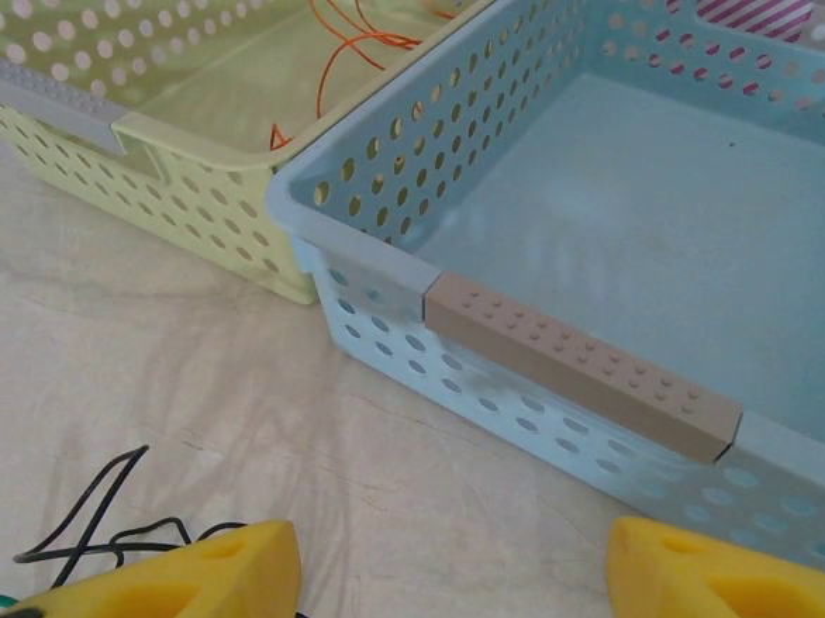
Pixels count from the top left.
> Sweeping your eyes across from the right edge, would the yellow basket seen at column 151, row 158 be seen after or before the midpoint?
A: before
B: after
B
> In normalised coordinates running from -1 at the right edge to +1 at the left edge, is the blue basket seen at column 645, row 179's horizontal coordinate negative or positive?
A: negative
B: positive
A
